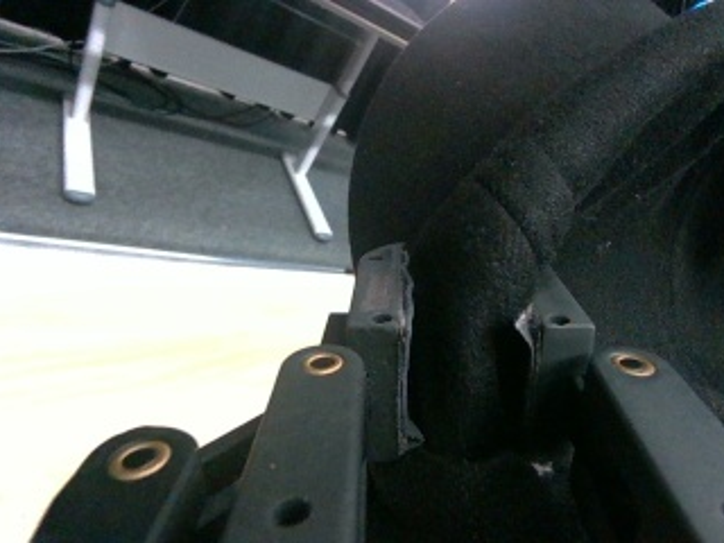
Operator: The fuzzy fabric at (489, 295) closer than pixel (148, 324)? Yes or no?
Robot: yes
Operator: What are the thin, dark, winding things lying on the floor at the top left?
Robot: Cables
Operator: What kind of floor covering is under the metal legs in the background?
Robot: The metal legs stand on grey carpet.
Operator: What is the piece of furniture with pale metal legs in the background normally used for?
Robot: Working at or putting things on
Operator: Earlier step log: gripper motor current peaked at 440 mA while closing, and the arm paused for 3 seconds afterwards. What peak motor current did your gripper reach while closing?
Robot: 440 mA
